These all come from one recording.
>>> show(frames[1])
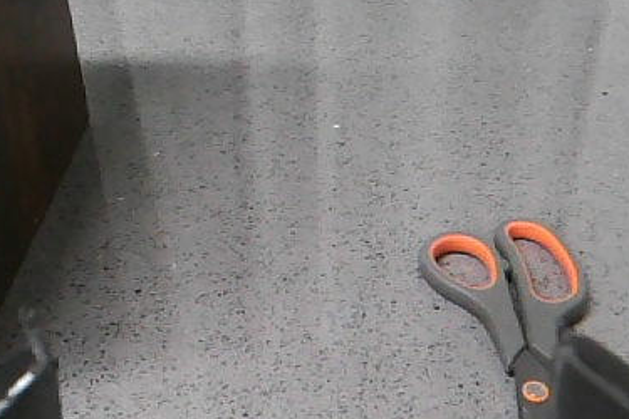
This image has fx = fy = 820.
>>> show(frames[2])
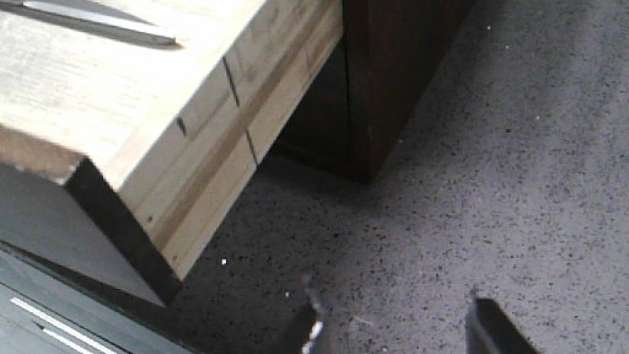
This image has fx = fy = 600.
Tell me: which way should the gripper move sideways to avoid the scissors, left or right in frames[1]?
left
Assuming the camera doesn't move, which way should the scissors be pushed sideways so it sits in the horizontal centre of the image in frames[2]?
right
